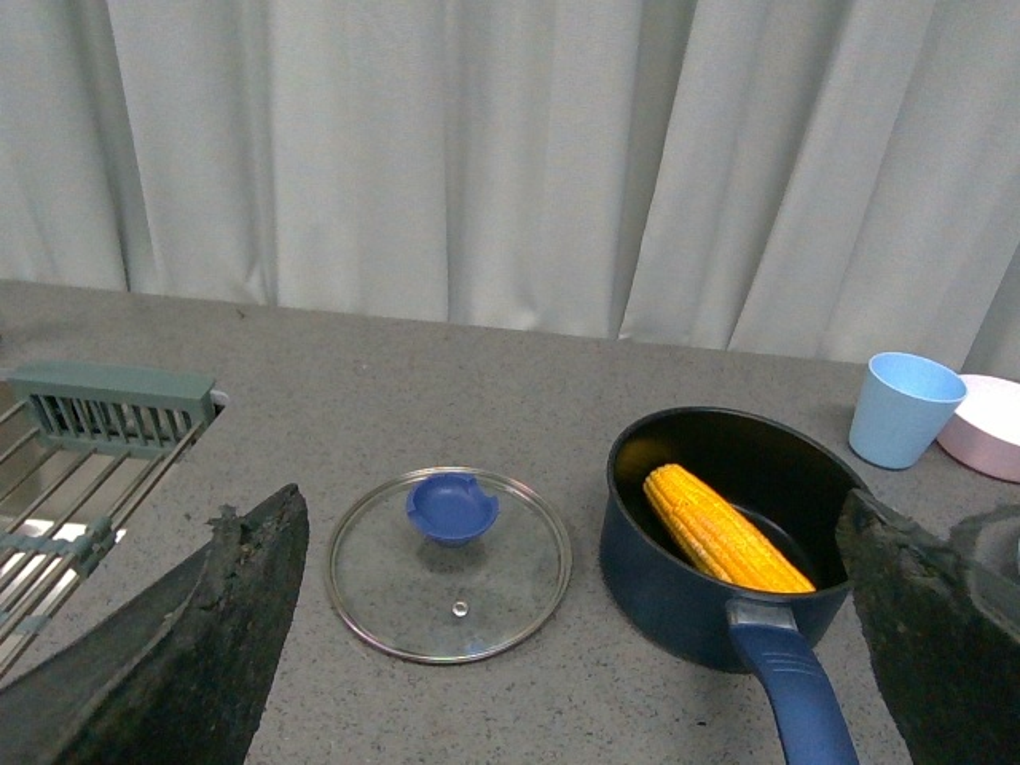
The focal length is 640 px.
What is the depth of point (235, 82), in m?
0.628
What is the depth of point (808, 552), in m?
0.446
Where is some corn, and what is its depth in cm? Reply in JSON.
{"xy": [717, 537], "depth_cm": 39.5}
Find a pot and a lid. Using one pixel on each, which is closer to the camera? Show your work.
Pot: at (788, 485), depth ≈ 45.9 cm
Lid: at (426, 601), depth ≈ 41.5 cm
Compare the depths: 41.5 < 45.9
Closer: lid
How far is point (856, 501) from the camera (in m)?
0.095
